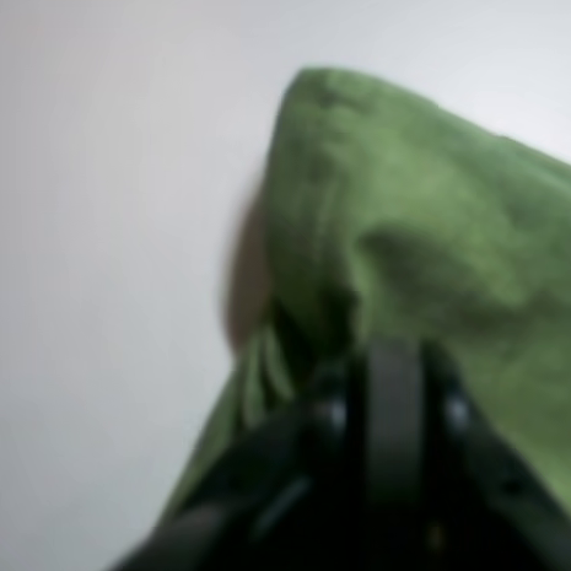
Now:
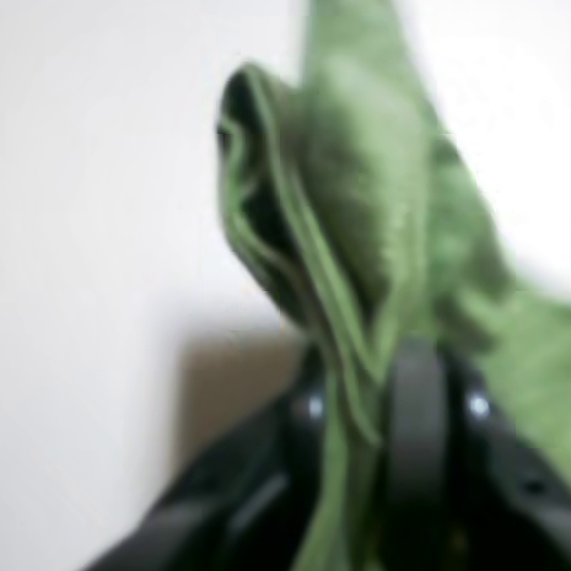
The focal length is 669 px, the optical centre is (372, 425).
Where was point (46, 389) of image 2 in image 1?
[217, 178]
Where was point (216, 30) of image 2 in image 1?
out of view
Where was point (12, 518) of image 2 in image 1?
[168, 310]
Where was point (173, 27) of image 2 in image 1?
out of view
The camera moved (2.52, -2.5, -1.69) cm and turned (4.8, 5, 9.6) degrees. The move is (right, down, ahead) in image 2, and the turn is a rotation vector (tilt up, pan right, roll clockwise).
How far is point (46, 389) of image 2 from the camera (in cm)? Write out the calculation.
In image 1: (217, 178)
Lens distortion: small
With the camera's turn undone = (217, 178) rotated by (-4.8, -5, -9.6) degrees = (124, 268)
Parallax in y = 268 - 389 = -121 px
Pixels from centre = 268 - 425 = -157 px
Depth = (focal length * move down - pixels from centre * move ahead) / parallax = (669 * (-2.5) - (-157) * (-1.69)) / (-121) = (-1672.5 - 265.33) / (-121) = -1937.83 / (-121) = 16.0 cm
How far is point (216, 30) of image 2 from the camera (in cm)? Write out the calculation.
In image 1: out of view, so can't triangulate
Depth ~ 19.5 cm
